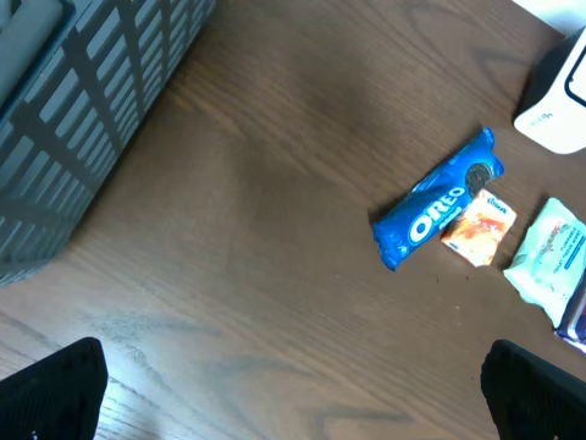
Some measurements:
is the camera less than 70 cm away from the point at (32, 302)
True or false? True.
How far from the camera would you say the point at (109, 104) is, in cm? 23.4 cm, roughly.
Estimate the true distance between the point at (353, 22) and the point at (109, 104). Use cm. 32.7 cm or so.
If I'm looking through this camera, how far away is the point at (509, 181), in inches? Around 18.8 in.
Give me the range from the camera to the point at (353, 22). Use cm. Roughly 45.6 cm.
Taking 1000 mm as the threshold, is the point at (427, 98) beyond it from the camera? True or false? False.
